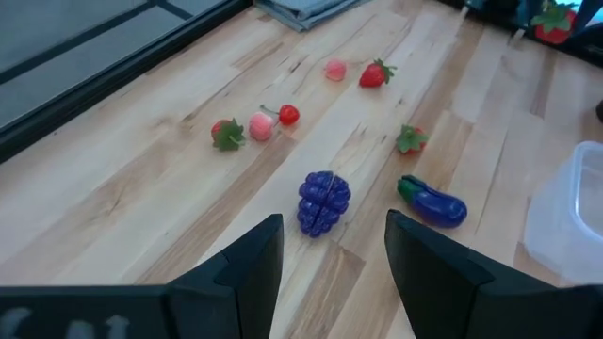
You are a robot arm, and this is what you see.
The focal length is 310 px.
A gripper starting at the camera moves straight at a fixed speed. Which of the red strawberry at (378, 73) or the roundish purple fruit at (325, 193) takes more time to reach? The red strawberry.
Put a dot at the midpoint of the eggplant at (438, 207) and the roundish purple fruit at (325, 193): is the eggplant to the dot's right or left? Right.
With x increasing toward the image's left edge, which of the roundish purple fruit at (325, 193) or the eggplant has the larger x? The roundish purple fruit.
Does `assert z(the roundish purple fruit at (325, 193)) >= z(the red strawberry at (378, 73))` pass, with z the distance along the camera's optical axis? No.
Rejecting the object shown higher in the frame, which of the red strawberry at (378, 73) or the roundish purple fruit at (325, 193) would be chosen? The roundish purple fruit.
